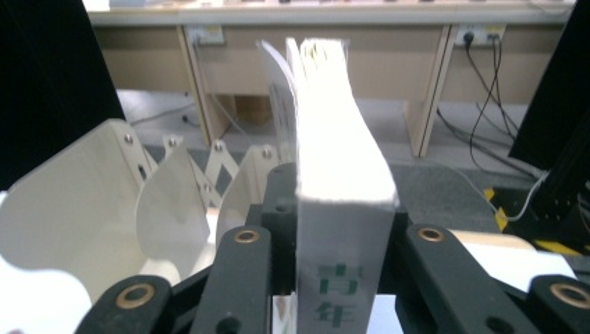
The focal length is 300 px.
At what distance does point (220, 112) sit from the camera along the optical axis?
70.65 inches

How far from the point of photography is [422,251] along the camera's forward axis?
65mm

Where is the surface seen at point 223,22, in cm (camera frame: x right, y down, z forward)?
(-32.1, -65.0, 135.4)

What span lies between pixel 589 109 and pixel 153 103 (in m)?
2.432

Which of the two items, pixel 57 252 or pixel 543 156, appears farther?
pixel 543 156

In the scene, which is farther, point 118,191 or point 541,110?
point 541,110

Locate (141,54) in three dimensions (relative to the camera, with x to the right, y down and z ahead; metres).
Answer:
(-0.779, -0.571, 1.525)

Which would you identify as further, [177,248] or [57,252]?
[177,248]

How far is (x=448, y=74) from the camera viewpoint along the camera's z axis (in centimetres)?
133.9

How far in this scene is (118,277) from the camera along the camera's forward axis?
319mm

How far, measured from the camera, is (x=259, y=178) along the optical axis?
0.290m

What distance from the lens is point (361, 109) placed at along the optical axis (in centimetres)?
208.9

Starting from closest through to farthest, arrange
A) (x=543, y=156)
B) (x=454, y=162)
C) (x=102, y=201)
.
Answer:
(x=102, y=201)
(x=543, y=156)
(x=454, y=162)

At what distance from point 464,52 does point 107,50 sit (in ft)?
5.576

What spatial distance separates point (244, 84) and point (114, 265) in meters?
1.344

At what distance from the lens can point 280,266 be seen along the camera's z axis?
8.1 centimetres

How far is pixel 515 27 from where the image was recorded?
3.891 ft

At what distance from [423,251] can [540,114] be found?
4.599 ft

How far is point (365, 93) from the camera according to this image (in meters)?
1.474

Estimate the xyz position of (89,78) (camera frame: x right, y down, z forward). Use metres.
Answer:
(-0.863, -0.374, 1.263)

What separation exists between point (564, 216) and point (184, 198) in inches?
58.78

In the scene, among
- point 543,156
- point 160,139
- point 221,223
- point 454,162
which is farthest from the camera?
point 160,139

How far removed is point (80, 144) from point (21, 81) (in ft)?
4.289
